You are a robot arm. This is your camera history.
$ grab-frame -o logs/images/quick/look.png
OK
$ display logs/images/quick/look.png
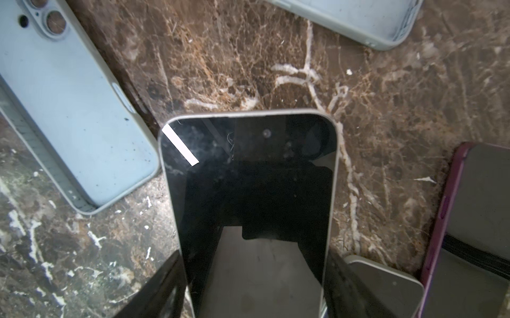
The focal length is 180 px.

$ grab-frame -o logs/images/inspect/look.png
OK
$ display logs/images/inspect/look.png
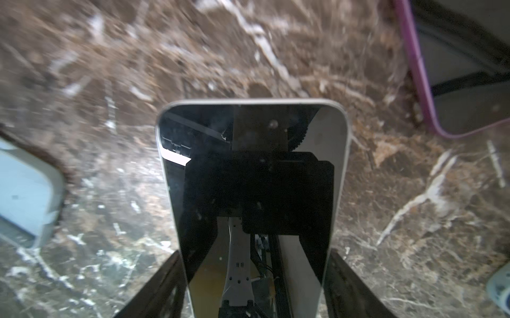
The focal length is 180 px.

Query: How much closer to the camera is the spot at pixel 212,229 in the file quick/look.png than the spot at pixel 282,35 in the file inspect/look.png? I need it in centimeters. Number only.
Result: 2.3
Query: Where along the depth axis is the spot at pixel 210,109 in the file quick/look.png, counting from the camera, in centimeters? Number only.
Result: 13.1
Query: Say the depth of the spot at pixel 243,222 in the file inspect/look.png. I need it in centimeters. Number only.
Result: 8.1
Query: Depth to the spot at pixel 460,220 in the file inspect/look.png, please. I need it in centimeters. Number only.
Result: 11.4
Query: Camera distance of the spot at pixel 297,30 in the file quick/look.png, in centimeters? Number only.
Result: 12.6
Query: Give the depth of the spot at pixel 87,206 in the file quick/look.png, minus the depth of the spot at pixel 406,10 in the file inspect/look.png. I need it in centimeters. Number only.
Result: 4.7
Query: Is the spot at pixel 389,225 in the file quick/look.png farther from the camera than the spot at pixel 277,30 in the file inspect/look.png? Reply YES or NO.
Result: YES.
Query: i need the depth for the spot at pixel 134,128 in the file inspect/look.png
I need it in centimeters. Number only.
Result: 12.6
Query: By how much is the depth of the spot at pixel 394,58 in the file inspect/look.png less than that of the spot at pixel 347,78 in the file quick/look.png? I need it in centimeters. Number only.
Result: 3.1
